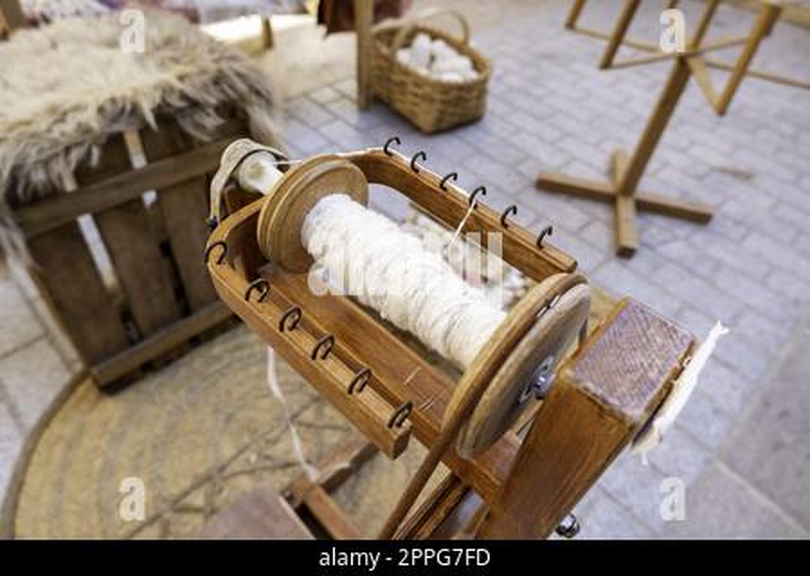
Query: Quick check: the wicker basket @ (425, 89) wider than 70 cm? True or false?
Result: False.
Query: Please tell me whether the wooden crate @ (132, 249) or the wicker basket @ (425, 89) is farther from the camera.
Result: The wicker basket.
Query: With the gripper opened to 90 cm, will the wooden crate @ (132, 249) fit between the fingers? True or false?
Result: True.
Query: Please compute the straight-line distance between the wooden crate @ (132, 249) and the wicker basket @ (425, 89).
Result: 81.0 cm.
